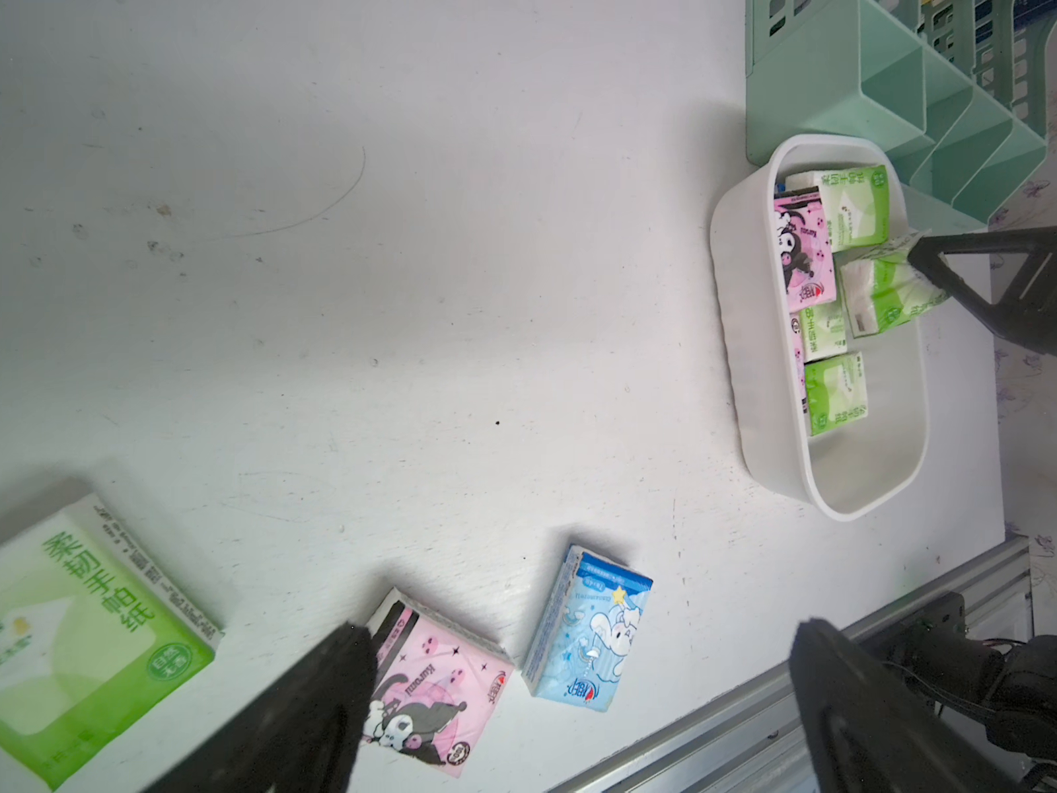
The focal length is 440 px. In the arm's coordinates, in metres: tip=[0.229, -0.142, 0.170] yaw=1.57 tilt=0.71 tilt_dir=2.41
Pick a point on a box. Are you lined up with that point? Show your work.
Box: pixel (742, 330)
Spot straight below the gripper: (434, 504)
Gap right in the picture ≈ 0.201 m
Gap up in the picture ≈ 0.099 m
Picture right, in the arm's axes = (cos(yaw), sin(yaw)) = (cos(1.57), sin(1.57)) = (0.001, 1.000)
Picture up, in the arm's axes = (-sin(yaw), cos(yaw)) = (-1.000, 0.001)
Move = gap right × picture right + gap up × picture up = 0.201 × (0.001, 1.000) + 0.099 × (-1.000, 0.001) = (-0.099, 0.201) m
Goal = tip + move = (0.229, -0.142) + (-0.099, 0.201) = (0.130, 0.059) m
Length of the move = √((-0.099)² + 0.201²) = 0.224 m
Lined up (within 0.02 m)? 0.224 ≥ 0.02, so no
